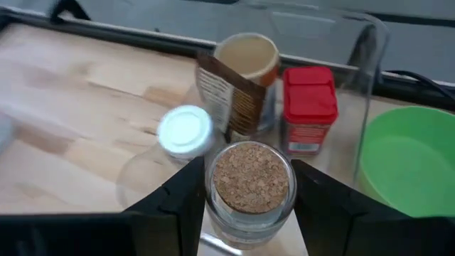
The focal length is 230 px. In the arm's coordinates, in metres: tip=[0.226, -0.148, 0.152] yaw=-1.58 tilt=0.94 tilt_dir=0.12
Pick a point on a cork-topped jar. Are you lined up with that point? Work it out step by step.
Cork-topped jar: at (250, 186)
Spot straight below the gripper: (250, 168)
Gap right in the image ≈ 0.001 m
Gap up in the image ≈ -0.013 m
Image right, in the arm's axes = (cos(yaw), sin(yaw)) = (cos(-1.58), sin(-1.58)) = (-0.009, -1.000)
Image up, in the arm's axes = (-sin(yaw), cos(yaw)) = (1.000, -0.009)
Move = gap right · image right + gap up · image up = 0.001 · (-0.009, -1.000) + (-0.013) · (1.000, -0.009) = (-0.013, -0.001) m
New position = tip + move = (0.226, -0.148) + (-0.013, -0.001) = (0.213, -0.149) m
Length of the move = √((-0.013)² + (-0.001)²) = 0.013 m
Lined up (within 0.02 m)? 0.013 < 0.02, so yes
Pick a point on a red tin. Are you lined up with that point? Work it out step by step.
Red tin: at (308, 107)
Spot straight below the gripper: (250, 168)
Gap right in the image ≈ 0.051 m
Gap up in the image ≈ 0.087 m
Image right, in the arm's axes = (cos(yaw), sin(yaw)) = (cos(-1.58), sin(-1.58)) = (-0.009, -1.000)
Image up, in the arm's axes = (-sin(yaw), cos(yaw)) = (1.000, -0.009)
Move = gap right · image right + gap up · image up = 0.051 · (-0.009, -1.000) + 0.087 · (1.000, -0.009) = (0.087, -0.052) m
New position = tip + move = (0.226, -0.148) + (0.087, -0.052) = (0.313, -0.200) m
Length of the move = √(0.087² + (-0.052)²) = 0.101 m
Lined up (within 0.02 m)? 0.101 ≥ 0.02, so no
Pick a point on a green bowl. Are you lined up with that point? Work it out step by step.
Green bowl: at (408, 156)
Spot straight below the gripper: (250, 168)
Gap right in the image ≈ 0.167 m
Gap up in the image ≈ 0.070 m
Image right, in the arm's axes = (cos(yaw), sin(yaw)) = (cos(-1.58), sin(-1.58)) = (-0.009, -1.000)
Image up, in the arm's axes = (-sin(yaw), cos(yaw)) = (1.000, -0.009)
Move = gap right · image right + gap up · image up = 0.167 · (-0.009, -1.000) + 0.070 · (1.000, -0.009) = (0.068, -0.168) m
New position = tip + move = (0.226, -0.148) + (0.068, -0.168) = (0.294, -0.316) m
Length of the move = √(0.068² + (-0.168)²) = 0.181 m
Lined up (within 0.02 m)? 0.181 ≥ 0.02, so no
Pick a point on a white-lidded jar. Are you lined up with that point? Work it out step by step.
White-lidded jar: at (184, 131)
Spot straight below the gripper: (250, 168)
Gap right in the image ≈ -0.055 m
Gap up in the image ≈ 0.056 m
Image right, in the arm's axes = (cos(yaw), sin(yaw)) = (cos(-1.58), sin(-1.58)) = (-0.009, -1.000)
Image up, in the arm's axes = (-sin(yaw), cos(yaw)) = (1.000, -0.009)
Move = gap right · image right + gap up · image up = -0.055 · (-0.009, -1.000) + 0.056 · (1.000, -0.009) = (0.056, 0.054) m
New position = tip + move = (0.226, -0.148) + (0.056, 0.054) = (0.282, -0.094) m
Length of the move = √(0.056² + 0.054²) = 0.078 m
Lined up (within 0.02 m)? 0.078 ≥ 0.02, so no
